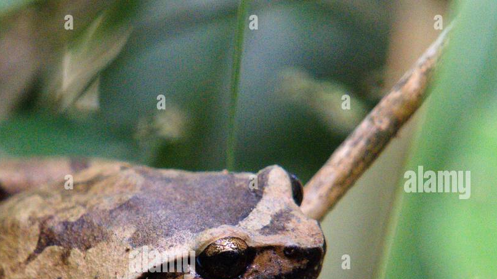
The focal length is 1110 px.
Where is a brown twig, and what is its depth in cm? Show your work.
Position in the image: (372, 135)
Edge pixels: (306, 213), (452, 23)
Span in the image = sqrt((452 - 306)^2 + (213 - 23)^2) = 240 px
Real span: about 2.9 cm
Depth = focal length * real span / span in the image = 1110 * 2.9 / 240 = 13.4 cm
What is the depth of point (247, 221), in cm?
13.0
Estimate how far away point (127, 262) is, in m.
0.13
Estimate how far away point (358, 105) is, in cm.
17.8
